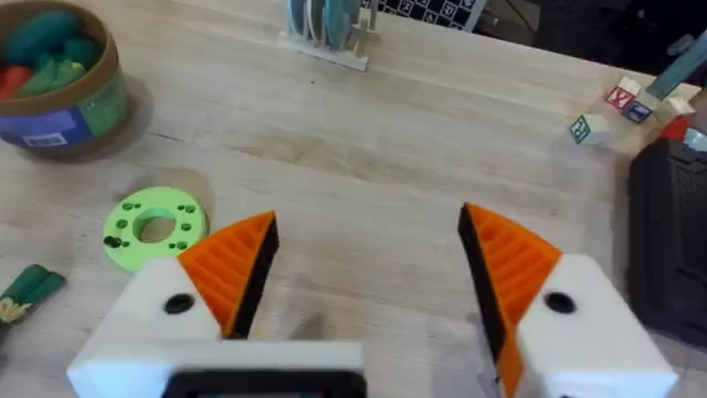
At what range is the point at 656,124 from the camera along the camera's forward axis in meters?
0.60

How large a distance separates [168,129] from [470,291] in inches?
15.12

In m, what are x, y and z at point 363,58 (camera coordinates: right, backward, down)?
(0.008, -0.560, -0.187)

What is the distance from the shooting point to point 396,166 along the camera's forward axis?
49.3 centimetres

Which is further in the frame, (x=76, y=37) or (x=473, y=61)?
(x=473, y=61)

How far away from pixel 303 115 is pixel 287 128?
29mm

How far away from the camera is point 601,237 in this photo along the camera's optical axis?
0.49 metres

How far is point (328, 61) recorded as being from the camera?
1.864 ft

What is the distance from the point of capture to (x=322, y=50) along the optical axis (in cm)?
56.2

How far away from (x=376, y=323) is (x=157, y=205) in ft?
0.80

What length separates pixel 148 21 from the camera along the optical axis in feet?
1.83

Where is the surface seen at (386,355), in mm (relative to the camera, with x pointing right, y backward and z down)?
(26, -379, 152)

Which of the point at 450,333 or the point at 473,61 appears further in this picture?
the point at 473,61

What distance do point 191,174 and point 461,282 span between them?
315 mm

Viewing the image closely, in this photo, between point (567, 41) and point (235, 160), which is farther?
point (567, 41)

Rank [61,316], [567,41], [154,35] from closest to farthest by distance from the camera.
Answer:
[61,316] < [154,35] < [567,41]

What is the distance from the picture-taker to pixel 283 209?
17.33 inches

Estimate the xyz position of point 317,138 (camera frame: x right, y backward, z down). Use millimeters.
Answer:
(-50, -496, -67)

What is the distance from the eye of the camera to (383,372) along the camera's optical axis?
0.37 m

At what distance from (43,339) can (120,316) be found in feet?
1.04

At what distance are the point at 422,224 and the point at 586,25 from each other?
102.75 inches

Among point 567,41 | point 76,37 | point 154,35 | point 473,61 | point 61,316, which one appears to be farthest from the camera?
point 567,41

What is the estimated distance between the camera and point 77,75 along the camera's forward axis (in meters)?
0.37
